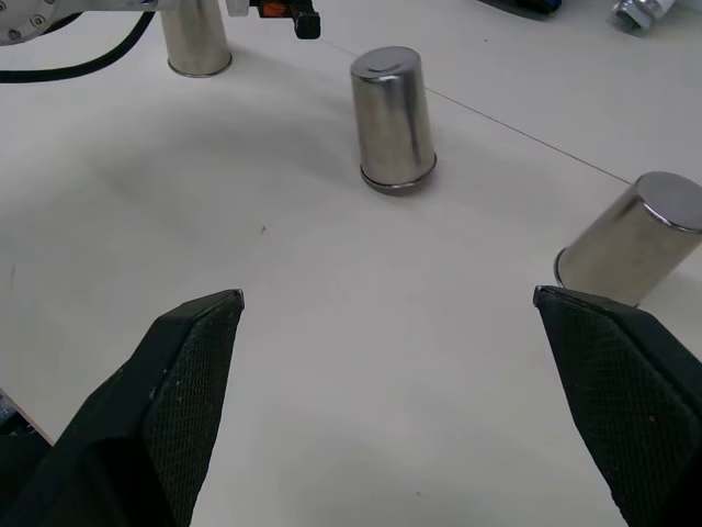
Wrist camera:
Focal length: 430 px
Seen from the camera, of the spot at x=359, y=170 and the spot at x=595, y=372 the further one is the spot at x=359, y=170.
The spot at x=611, y=335 lies at roughly 7.5 cm from the camera.
The estimated depth of the spot at x=392, y=189 from the camera is 33.0 cm.
Between the spot at x=629, y=503 and the spot at x=546, y=145, the greater distance from the camera belongs to the spot at x=546, y=145.
Along the camera's viewing axis, the spot at x=634, y=26 is 49.3 cm out.
The distance separating the spot at x=546, y=145 and the spot at x=629, y=503 is roughly 36.0 cm.
